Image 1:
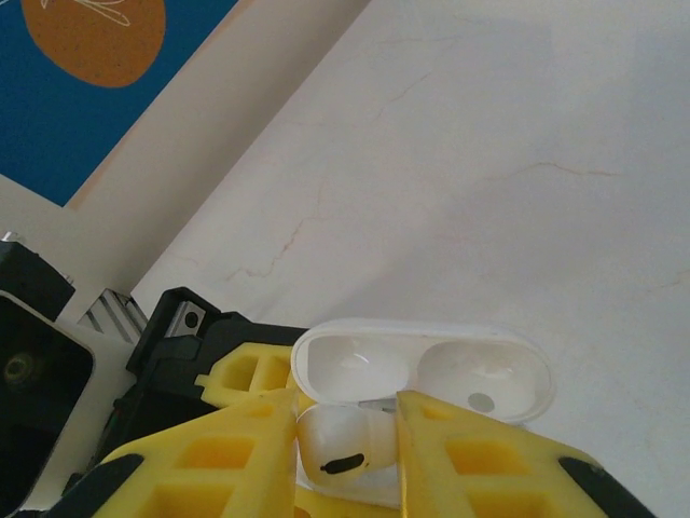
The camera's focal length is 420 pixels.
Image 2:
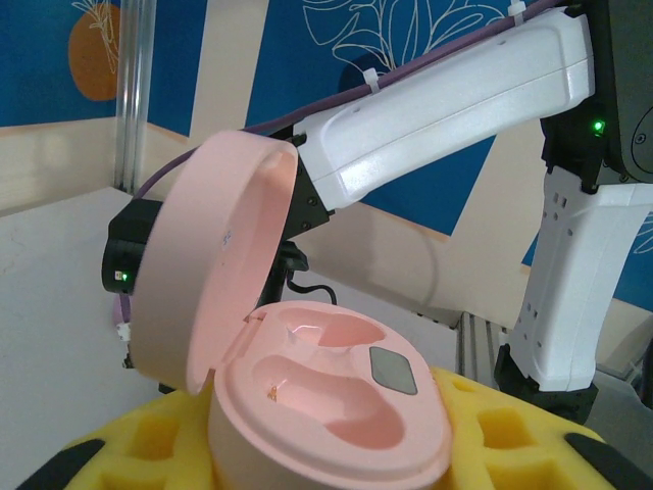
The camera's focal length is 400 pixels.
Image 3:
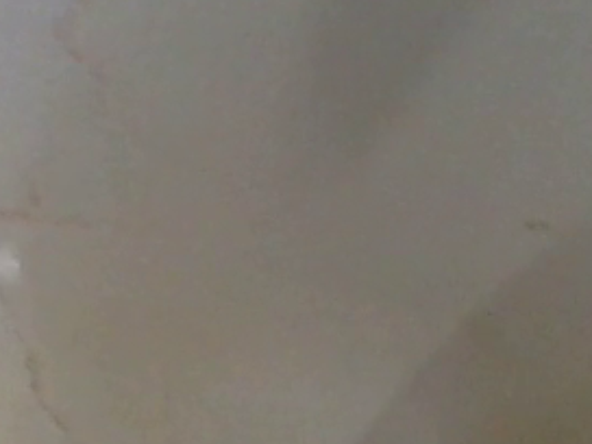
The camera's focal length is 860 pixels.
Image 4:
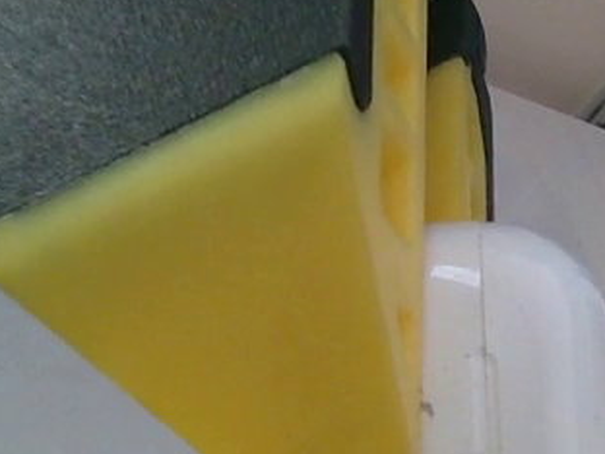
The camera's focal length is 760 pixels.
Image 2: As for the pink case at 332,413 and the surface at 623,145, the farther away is the surface at 623,145.
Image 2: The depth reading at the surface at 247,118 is 738 mm.
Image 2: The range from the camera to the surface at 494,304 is 719 mm.
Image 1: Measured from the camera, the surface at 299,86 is 663 mm away.
